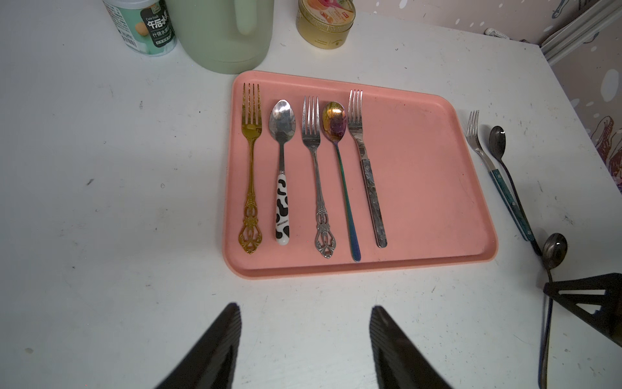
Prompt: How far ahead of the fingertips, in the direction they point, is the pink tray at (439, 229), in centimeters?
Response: 19.5

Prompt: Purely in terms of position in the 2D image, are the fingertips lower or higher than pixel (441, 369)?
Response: higher

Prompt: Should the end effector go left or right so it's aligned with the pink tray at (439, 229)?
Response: right

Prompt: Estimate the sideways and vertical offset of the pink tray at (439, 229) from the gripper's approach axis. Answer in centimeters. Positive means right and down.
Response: 19.1, 10.1

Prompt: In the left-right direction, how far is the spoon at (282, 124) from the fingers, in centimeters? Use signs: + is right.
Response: -3.5

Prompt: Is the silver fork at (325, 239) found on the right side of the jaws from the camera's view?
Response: yes

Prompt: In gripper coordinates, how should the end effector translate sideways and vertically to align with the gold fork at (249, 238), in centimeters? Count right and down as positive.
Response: -6.6, 7.0

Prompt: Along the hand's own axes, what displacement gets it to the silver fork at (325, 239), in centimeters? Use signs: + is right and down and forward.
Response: 2.2, 8.6, 15.4

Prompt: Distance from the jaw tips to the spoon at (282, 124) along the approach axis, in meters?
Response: 0.242

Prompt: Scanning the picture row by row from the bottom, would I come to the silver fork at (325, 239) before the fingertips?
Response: no

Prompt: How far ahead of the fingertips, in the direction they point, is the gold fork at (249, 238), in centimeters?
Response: 13.6

